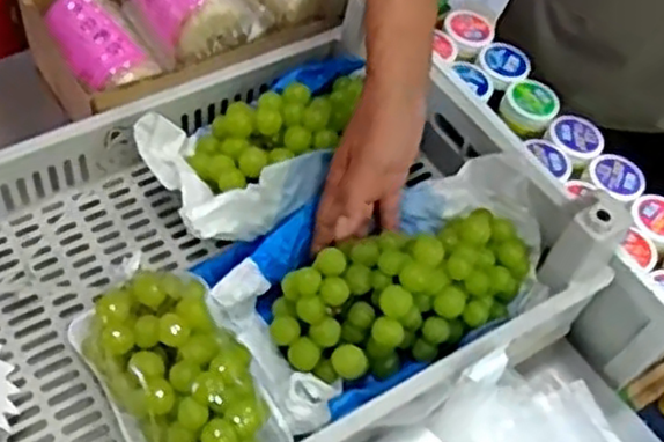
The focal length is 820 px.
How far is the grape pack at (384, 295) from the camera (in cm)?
68.2
